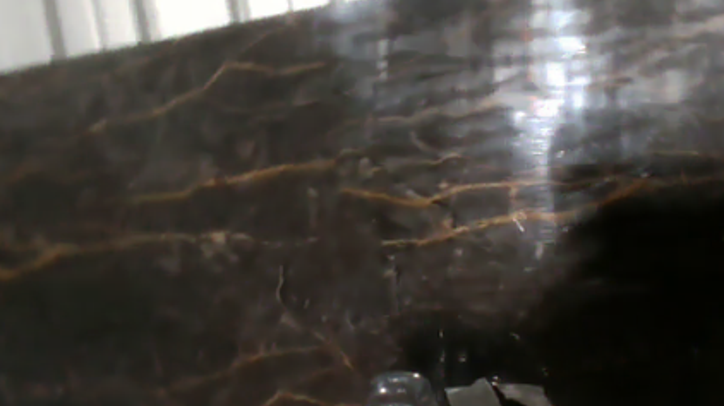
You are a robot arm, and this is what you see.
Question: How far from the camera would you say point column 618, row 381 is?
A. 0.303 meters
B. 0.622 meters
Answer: A

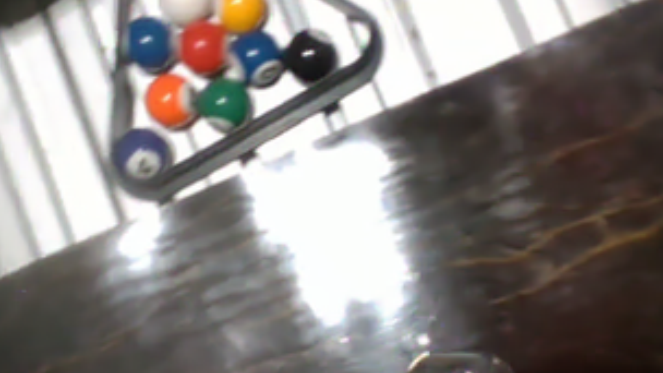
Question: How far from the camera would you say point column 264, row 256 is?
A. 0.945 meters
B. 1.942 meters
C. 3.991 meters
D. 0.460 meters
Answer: D

